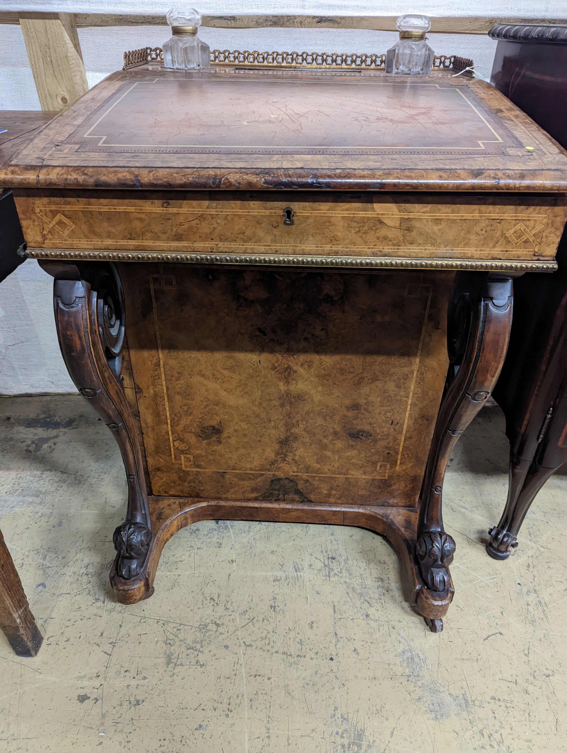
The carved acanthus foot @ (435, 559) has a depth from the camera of 1030 millimeters.
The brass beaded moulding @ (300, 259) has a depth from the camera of 782 millimeters.
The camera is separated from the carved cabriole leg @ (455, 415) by 939 millimeters.
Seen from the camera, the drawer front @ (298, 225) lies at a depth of 769 millimeters.
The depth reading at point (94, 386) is 900 millimeters.
